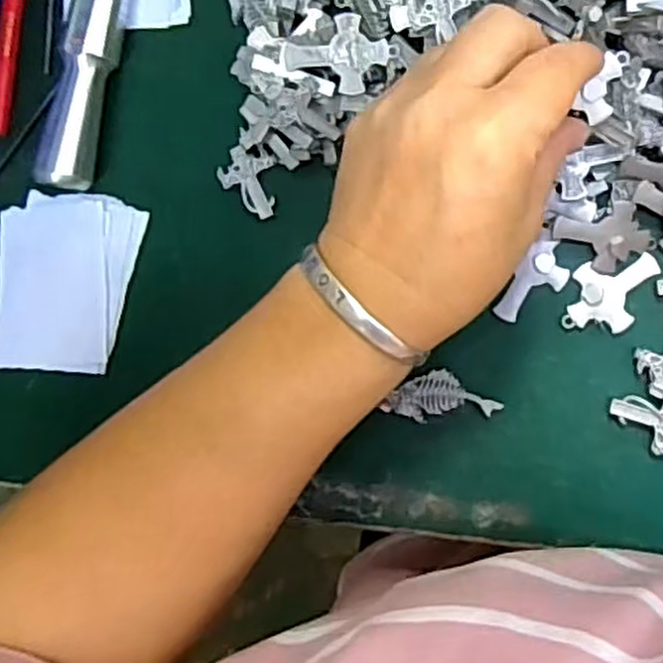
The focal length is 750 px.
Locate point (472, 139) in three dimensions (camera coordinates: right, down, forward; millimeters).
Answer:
(42, -57, 212)

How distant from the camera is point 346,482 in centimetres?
34.1

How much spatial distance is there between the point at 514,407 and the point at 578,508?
50 millimetres

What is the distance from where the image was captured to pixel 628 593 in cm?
23.4

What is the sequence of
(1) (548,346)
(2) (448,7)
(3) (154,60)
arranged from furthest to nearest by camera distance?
(3) (154,60) → (1) (548,346) → (2) (448,7)

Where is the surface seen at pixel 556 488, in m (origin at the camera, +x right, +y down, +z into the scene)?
(0.097, 0.066, 0.317)

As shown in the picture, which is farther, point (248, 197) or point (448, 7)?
point (248, 197)

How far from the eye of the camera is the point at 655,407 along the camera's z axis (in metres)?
0.296

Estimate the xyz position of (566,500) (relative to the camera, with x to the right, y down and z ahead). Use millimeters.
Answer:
(101, 71, 317)

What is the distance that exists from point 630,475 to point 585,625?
10.6 centimetres

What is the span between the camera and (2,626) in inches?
10.20

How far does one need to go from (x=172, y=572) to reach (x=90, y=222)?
0.173 meters

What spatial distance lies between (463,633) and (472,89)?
156 millimetres

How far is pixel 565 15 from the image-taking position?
264 millimetres

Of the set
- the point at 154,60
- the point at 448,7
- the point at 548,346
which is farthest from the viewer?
the point at 154,60

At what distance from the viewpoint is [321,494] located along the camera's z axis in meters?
0.344

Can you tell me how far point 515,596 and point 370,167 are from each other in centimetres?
13.9

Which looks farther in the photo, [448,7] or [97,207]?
[97,207]

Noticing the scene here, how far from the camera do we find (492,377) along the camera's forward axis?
31.9 cm

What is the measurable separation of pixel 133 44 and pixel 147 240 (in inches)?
3.62

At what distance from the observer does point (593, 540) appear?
314mm

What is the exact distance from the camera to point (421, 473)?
331 mm
